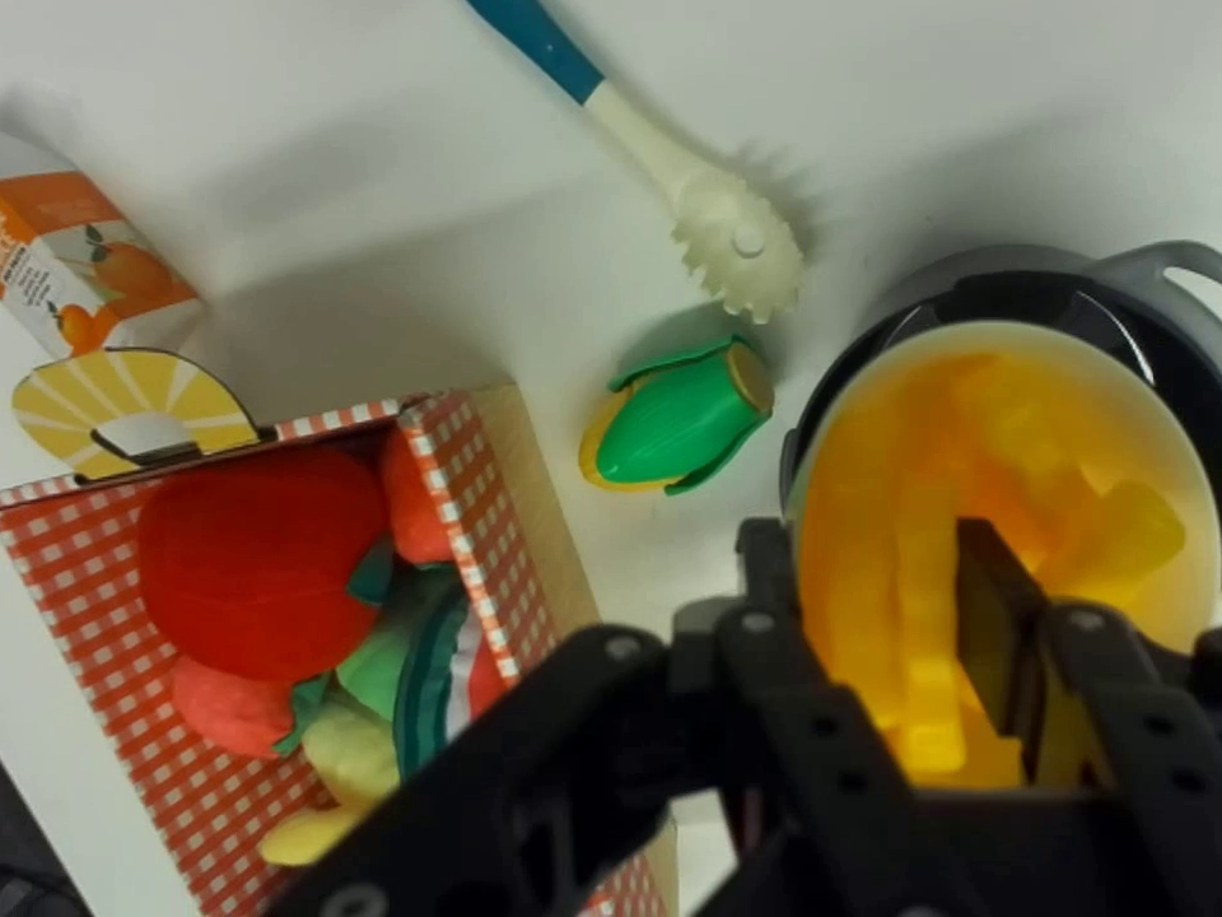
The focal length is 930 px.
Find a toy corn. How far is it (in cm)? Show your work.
Position in the image: (685, 427)
Edge pixels: (579, 459), (773, 391)
Span in the image = √((773 − 579)² + (459 − 391)²) = 206 px
Real span ≈ 7.4 cm
Distance = focal length × real span / span in the image = 930 × 7.4 / 206 = 33.4 cm
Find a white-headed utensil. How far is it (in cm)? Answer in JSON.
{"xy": [742, 242], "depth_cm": 31.2}
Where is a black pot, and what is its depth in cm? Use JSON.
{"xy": [1003, 296], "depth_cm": 23.0}
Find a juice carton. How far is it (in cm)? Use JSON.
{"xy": [80, 260], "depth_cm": 35.6}
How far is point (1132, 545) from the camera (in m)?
0.163
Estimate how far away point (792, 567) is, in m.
0.145
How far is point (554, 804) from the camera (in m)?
0.098
